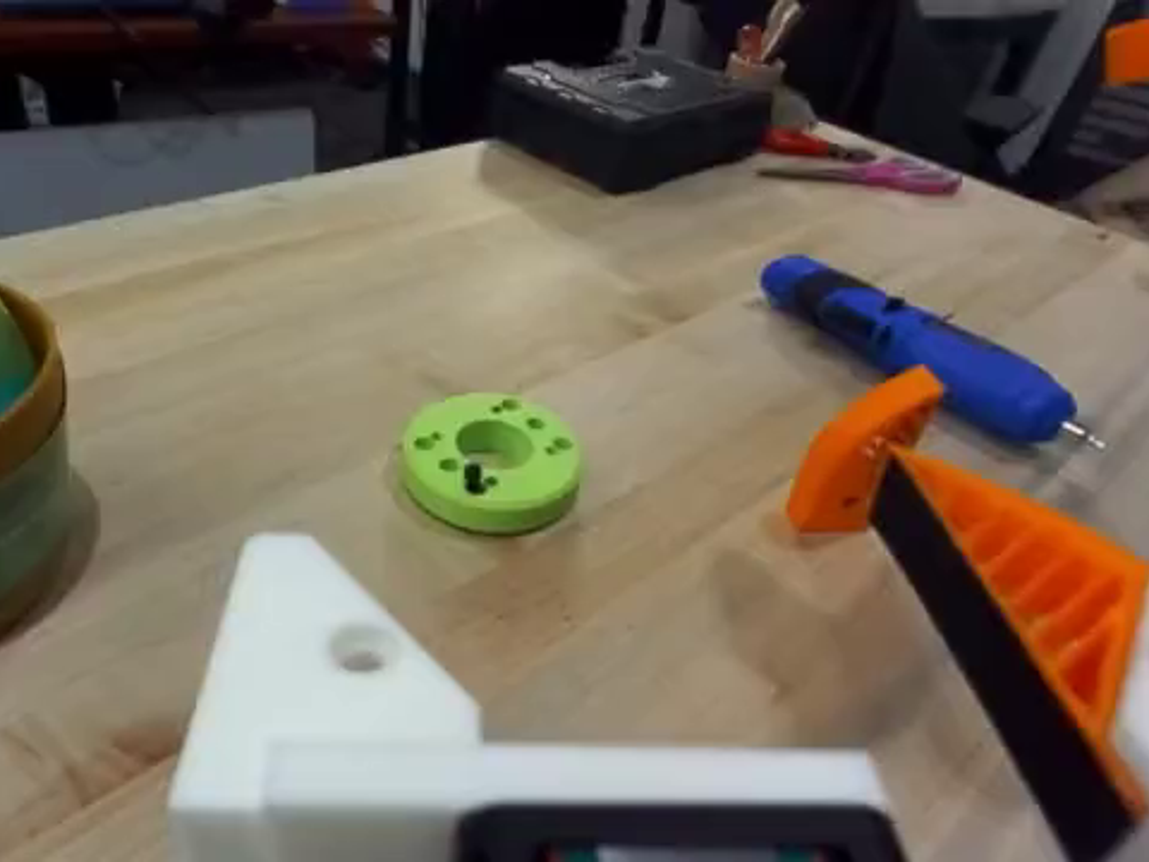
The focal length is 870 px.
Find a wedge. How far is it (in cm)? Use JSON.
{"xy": [848, 456], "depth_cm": 40.1}
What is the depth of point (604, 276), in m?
0.624
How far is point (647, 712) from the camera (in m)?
0.338
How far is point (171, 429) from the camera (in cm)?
43.9
